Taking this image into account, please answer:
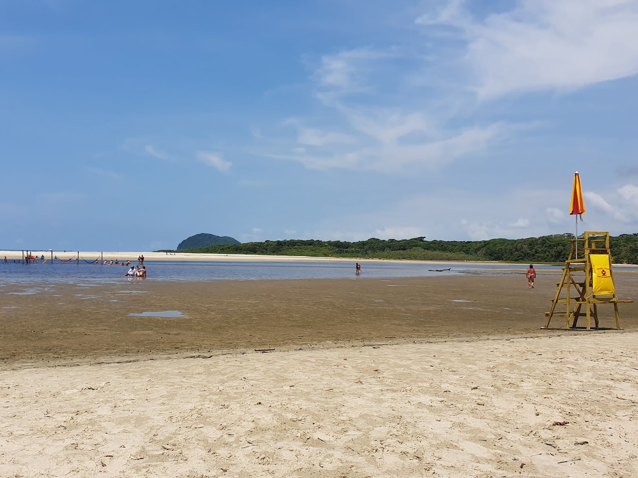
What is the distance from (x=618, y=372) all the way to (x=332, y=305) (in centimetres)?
1447

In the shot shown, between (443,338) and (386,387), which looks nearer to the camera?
(386,387)

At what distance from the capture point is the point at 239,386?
7479mm

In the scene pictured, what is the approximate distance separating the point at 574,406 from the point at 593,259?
10095 mm

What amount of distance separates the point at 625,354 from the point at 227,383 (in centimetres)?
760

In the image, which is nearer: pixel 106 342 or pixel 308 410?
pixel 308 410

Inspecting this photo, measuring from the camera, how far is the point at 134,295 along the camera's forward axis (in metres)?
25.4

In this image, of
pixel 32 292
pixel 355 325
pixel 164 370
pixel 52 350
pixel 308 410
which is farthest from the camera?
pixel 32 292

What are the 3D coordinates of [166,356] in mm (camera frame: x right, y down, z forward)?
(-3157, 2441, 10413)

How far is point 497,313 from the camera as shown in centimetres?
2050

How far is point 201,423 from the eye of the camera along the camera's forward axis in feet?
19.2

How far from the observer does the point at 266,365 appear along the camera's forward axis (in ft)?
29.8

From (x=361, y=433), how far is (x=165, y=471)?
2.14m

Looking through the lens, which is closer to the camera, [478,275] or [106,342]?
[106,342]

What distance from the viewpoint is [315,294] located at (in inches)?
1088

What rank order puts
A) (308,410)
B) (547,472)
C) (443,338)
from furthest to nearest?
(443,338) > (308,410) > (547,472)

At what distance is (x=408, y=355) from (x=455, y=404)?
3.42 meters

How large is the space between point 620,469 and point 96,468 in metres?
4.92

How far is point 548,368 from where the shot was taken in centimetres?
874

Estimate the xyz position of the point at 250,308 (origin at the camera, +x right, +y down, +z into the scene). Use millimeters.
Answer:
(-2760, 2822, 20341)

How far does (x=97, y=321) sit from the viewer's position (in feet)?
52.0

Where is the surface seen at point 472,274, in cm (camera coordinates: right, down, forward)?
(1657, 389, 5513)

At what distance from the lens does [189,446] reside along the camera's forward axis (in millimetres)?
5158
